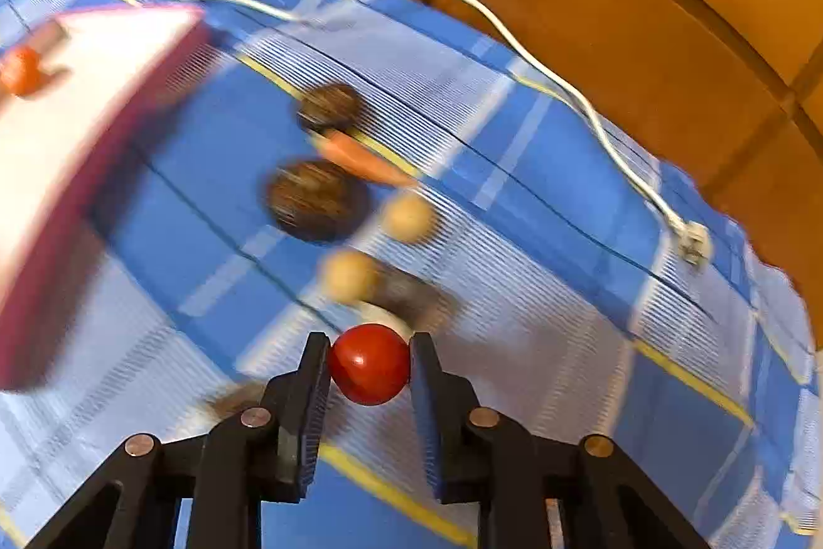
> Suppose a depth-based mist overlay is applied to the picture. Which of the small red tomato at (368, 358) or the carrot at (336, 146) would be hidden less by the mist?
the small red tomato
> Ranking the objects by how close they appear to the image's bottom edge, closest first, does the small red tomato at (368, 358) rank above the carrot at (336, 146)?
yes
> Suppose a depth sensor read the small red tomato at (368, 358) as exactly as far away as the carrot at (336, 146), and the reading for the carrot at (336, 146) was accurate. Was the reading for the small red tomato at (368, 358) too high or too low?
too high
